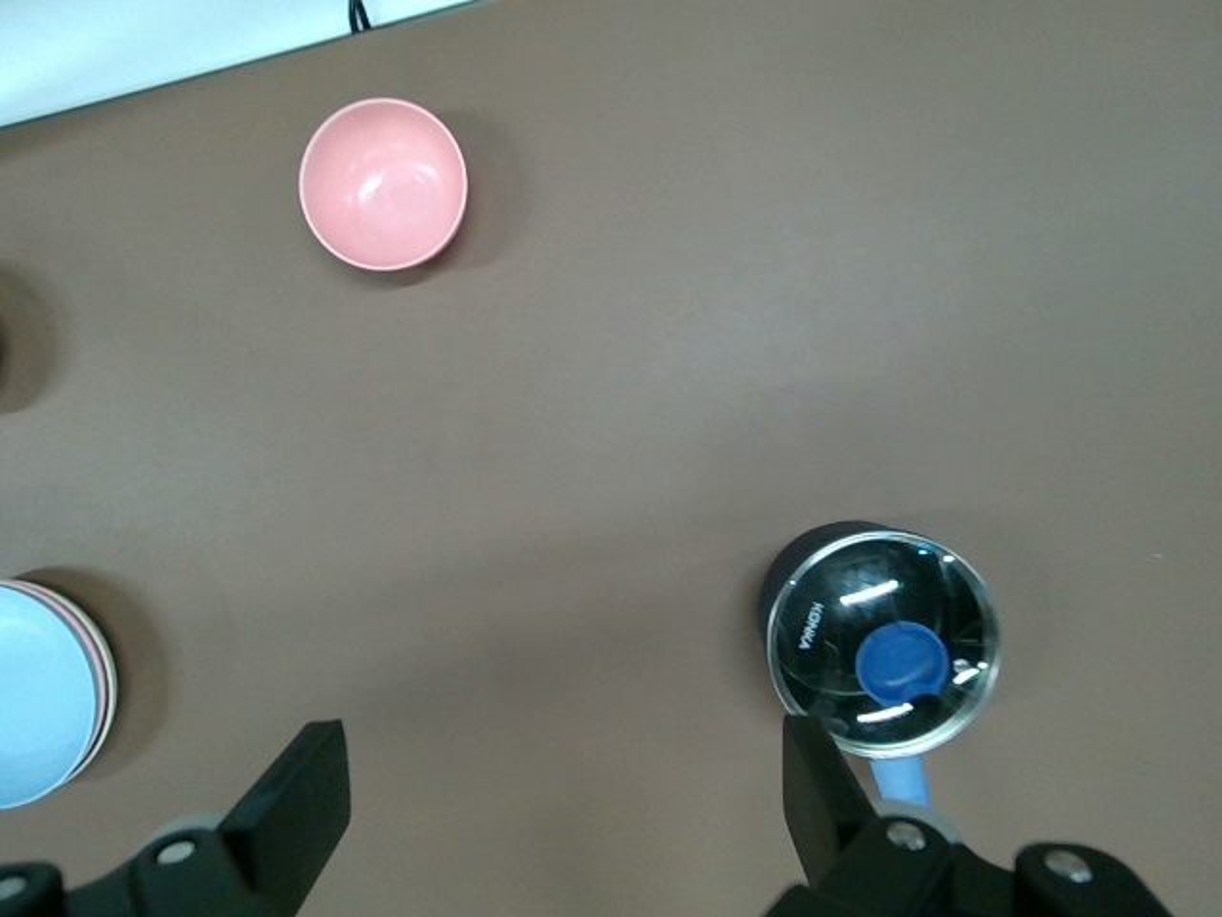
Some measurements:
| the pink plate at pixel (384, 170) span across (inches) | 5 |
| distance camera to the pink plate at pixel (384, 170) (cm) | 63 |
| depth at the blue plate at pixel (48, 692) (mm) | 642 |
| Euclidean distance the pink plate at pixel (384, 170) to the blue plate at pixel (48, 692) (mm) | 542 |
